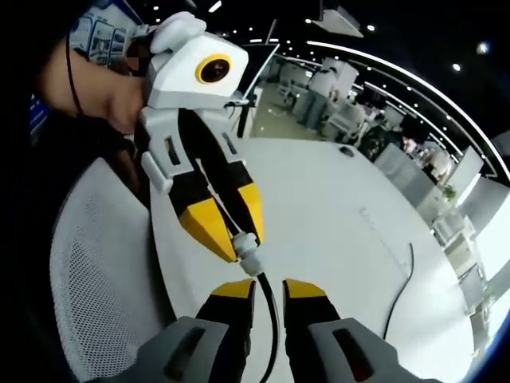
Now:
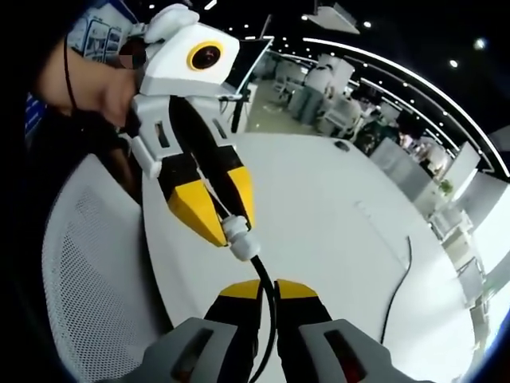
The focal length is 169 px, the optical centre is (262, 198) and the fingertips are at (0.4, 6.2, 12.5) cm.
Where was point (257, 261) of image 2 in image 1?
[262, 276]
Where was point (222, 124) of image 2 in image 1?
[232, 138]
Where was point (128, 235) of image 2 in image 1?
[136, 239]
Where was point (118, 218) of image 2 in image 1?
[126, 222]
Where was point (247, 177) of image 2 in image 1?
[256, 194]
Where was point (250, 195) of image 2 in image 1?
[259, 211]
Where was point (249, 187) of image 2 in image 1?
[259, 203]
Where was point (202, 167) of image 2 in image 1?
[212, 184]
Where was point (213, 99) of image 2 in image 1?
[222, 111]
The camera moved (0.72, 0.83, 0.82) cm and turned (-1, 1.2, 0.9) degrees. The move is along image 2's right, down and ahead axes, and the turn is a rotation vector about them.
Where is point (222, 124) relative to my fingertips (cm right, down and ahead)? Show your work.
Same point in image 1: (232, 138)
Lens distortion: too large to triangulate
Estimated depth ≈ 13.9 cm
Right of the camera ≈ -3.6 cm
Down from the camera ≈ -6.6 cm
Offset = (right, down, depth) - fingertips = (-3.6, -6.6, 13.9) - (0.4, 6.2, 12.5) = (-4.0, -12.8, 1.4) cm
Is that point where the fingertips would close? no
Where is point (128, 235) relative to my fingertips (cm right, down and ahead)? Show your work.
Same point in image 1: (136, 239)
Lens distortion: too large to triangulate
Estimated depth ≈ 22.4 cm
Right of the camera ≈ -23.7 cm
Down from the camera ≈ 6.6 cm
Offset = (right, down, depth) - fingertips = (-23.7, 6.6, 22.4) - (0.4, 6.2, 12.5) = (-24.1, 0.4, 9.9) cm
Is that point where the fingertips would close? no
